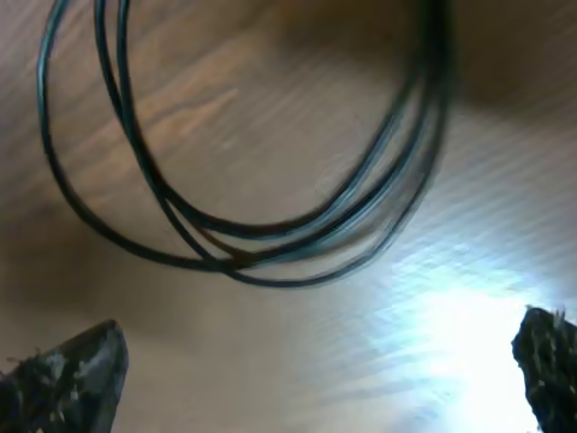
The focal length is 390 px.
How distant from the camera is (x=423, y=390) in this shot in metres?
0.197

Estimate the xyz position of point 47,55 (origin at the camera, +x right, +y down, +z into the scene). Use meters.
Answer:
(-0.134, -0.089, 0.223)

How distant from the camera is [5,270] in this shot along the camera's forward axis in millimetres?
284

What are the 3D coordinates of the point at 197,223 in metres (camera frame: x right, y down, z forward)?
(-0.049, 0.004, 0.218)

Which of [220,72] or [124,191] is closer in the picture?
[220,72]

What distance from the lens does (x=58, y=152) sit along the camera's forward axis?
23.9cm

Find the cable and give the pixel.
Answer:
(290, 271)

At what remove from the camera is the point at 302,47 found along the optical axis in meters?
0.174

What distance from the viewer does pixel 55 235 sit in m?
0.258

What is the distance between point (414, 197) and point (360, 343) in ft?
0.272

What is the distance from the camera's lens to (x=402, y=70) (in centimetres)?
16.2

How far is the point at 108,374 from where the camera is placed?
0.299 ft

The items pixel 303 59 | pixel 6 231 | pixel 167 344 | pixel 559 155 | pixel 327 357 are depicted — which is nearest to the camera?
pixel 559 155

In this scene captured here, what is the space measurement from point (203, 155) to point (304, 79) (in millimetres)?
66

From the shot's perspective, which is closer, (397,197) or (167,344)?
(397,197)

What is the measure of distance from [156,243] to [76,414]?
0.152 meters

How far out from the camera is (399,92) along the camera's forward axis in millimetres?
164

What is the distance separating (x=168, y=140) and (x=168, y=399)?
0.171 metres
